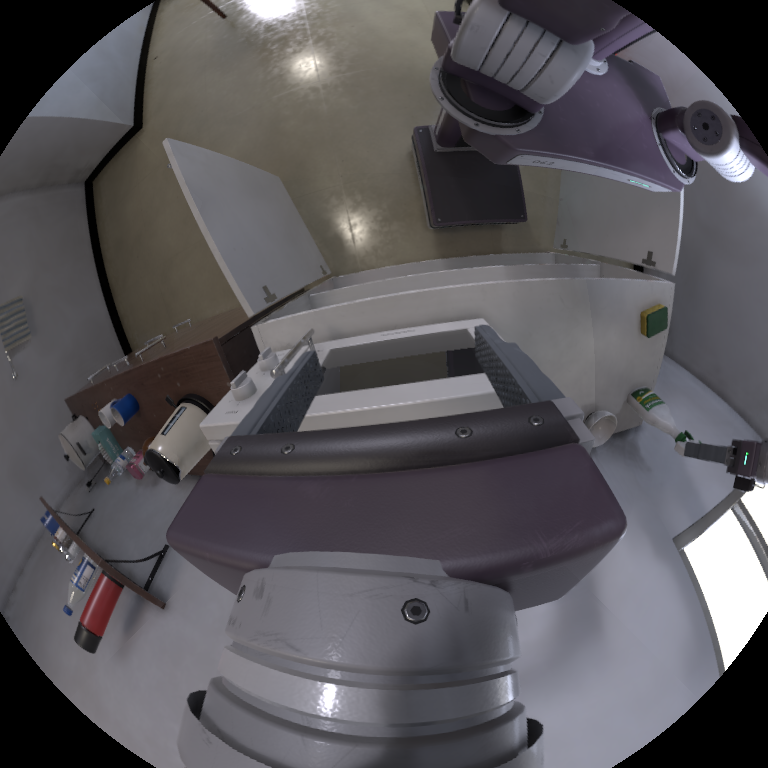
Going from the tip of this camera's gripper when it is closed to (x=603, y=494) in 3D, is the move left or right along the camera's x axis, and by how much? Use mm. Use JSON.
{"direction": "right", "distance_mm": 36}

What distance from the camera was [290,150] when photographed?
0.891 meters

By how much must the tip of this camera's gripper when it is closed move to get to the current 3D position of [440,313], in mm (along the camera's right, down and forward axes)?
(101, -114, 314)

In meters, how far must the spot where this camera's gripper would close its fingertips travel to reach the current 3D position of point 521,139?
0.311

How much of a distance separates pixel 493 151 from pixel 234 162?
0.823 m

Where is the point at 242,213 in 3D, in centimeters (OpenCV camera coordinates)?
(-38.9, -46.8, 56.4)

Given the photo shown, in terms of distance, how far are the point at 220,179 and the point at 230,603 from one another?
109.1 centimetres

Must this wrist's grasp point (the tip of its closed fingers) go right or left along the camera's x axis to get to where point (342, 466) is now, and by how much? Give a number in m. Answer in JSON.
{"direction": "left", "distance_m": 0.018}

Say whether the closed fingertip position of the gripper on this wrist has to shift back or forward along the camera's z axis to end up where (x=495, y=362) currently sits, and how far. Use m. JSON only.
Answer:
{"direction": "back", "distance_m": 0.052}

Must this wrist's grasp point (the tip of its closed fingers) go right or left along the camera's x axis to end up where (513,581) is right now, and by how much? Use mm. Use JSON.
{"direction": "right", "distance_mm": 16}

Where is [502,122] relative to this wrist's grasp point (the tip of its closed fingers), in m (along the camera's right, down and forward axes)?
(0.131, -0.286, 0.001)

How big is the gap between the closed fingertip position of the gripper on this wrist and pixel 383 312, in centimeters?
34.1

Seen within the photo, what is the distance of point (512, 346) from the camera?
0.131 m

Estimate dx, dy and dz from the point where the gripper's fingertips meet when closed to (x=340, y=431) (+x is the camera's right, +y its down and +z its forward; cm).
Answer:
(-2.1, 3.5, -10.6)

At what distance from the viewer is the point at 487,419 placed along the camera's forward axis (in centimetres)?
7.0

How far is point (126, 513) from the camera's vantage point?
26.11 inches

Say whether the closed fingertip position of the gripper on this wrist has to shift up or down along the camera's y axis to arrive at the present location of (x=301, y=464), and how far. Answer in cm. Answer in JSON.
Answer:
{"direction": "down", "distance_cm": 4.3}

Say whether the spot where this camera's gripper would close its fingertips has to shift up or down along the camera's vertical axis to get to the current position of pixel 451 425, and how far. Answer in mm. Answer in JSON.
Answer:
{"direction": "down", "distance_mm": 33}

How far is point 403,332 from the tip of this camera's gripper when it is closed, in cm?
30.8

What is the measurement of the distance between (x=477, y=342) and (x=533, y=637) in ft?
1.806
